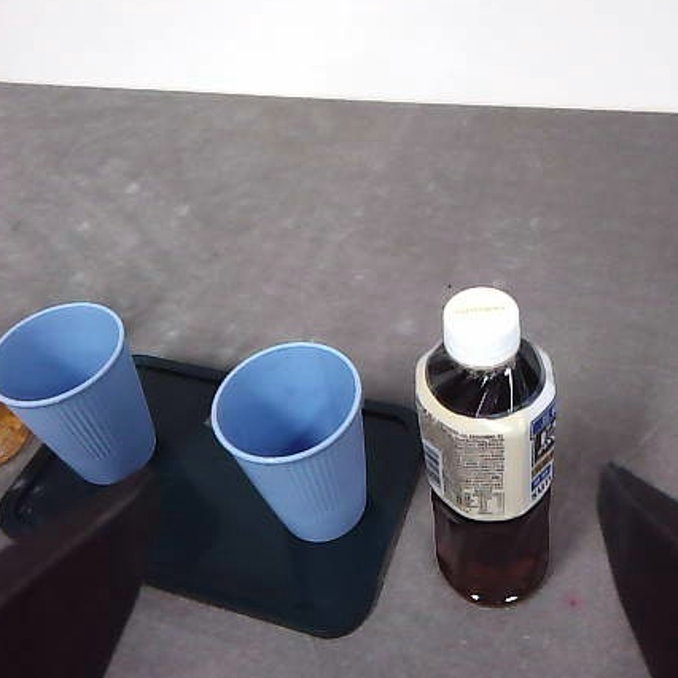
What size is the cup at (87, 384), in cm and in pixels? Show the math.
Real size ≈ 11.9 cm
Edge pixels: (19, 322), (154, 446)
Size in pixels = √((154 − 19)² + (446 − 322)²) = 183 px
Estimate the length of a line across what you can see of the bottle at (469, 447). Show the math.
Real size ≈ 5.7 cm
Edge pixels: (423, 451), (552, 442)
Size in pixels = √((552 − 423)² + (451 − 442)²) = 129 px
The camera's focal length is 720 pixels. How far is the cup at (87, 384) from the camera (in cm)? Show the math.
Distance = focal length × real size / size in pixels = 720 × 11.9 / 183 = 46.8 cm
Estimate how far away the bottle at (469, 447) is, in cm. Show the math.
Distance = focal length × real size / size in pixels = 720 × 5.7 / 129 = 31.8 cm
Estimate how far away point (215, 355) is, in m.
0.57
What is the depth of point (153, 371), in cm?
56.1
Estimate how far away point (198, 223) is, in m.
0.69
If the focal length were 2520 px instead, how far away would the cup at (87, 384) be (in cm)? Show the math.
Distance = focal length × real size / size in pixels = 2520 × 11.9 / 183 = 163.9 cm
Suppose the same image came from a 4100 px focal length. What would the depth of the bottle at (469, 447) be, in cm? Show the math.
Distance = focal length × real size / size in pixels = 4100 × 5.7 / 129 = 181.2 cm
